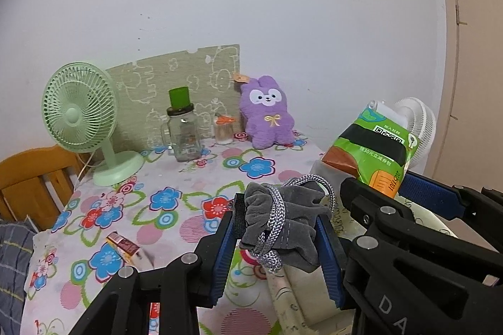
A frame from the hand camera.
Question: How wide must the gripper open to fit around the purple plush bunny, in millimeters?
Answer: 119

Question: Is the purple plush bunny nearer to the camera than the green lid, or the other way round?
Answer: green lid

